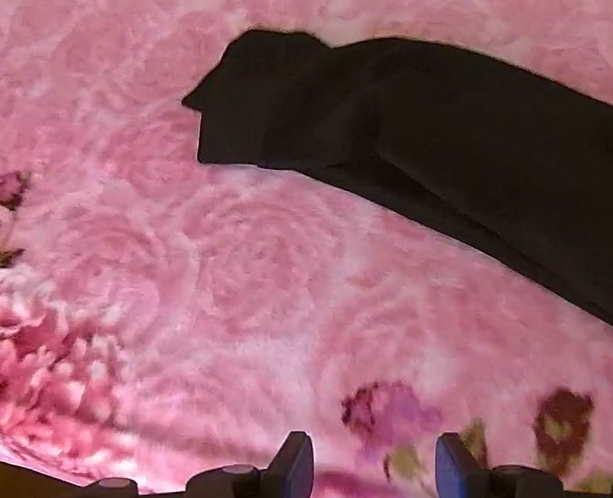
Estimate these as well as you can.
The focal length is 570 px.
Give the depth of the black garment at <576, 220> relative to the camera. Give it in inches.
Approximately 15.1 in
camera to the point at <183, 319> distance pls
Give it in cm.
Approximately 39.6 cm
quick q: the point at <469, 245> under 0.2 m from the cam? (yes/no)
No
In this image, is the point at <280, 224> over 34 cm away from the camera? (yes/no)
Yes
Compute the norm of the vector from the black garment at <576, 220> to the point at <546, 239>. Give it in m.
Approximately 0.031 m
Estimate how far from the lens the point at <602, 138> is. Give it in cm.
Approximately 42.4 cm
